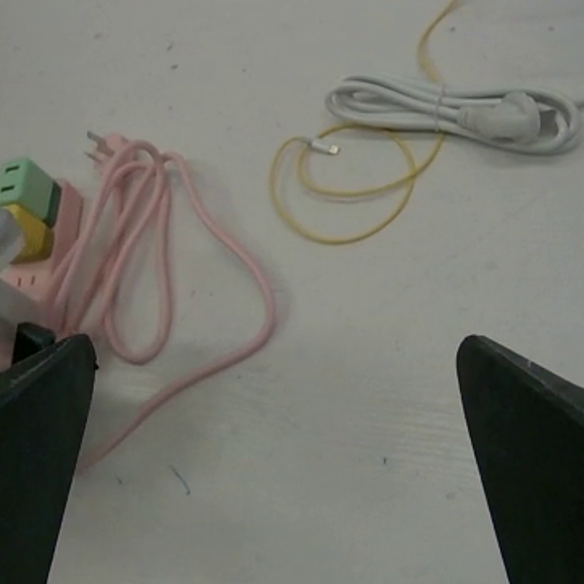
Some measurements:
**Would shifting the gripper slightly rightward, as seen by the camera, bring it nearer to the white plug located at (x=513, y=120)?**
yes

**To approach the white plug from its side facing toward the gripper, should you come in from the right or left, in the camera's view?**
left

